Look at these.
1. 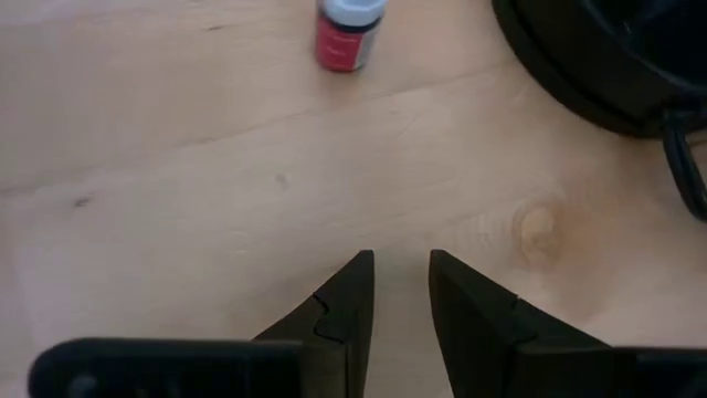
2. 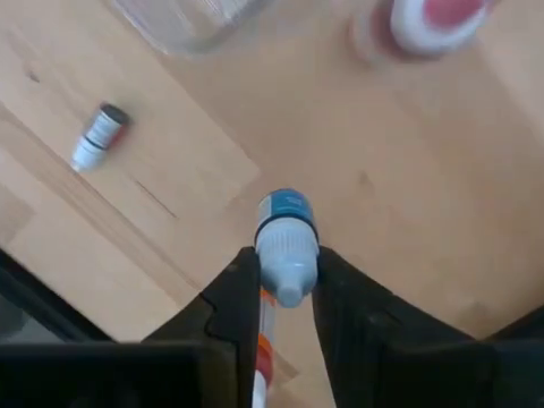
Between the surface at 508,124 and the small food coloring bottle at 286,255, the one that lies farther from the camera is the surface at 508,124.
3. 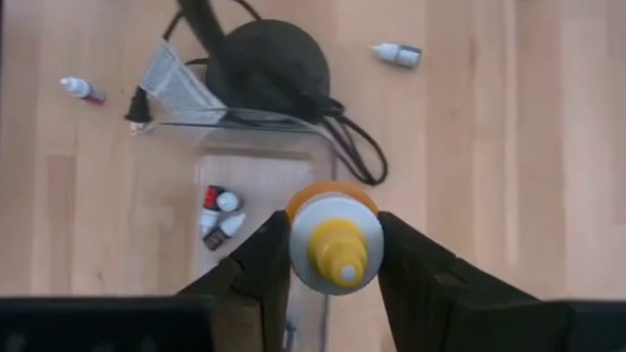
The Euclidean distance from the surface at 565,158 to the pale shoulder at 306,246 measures 38.1 cm.
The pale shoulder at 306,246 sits 8.9 cm from the camera.
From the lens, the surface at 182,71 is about 31.8 cm away.
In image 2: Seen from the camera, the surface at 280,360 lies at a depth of 29.2 cm.
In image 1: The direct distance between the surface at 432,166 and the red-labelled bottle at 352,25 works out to 4.9 cm.
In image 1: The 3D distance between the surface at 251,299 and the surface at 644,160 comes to 15.0 cm.
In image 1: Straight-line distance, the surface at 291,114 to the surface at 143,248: 5.7 cm.
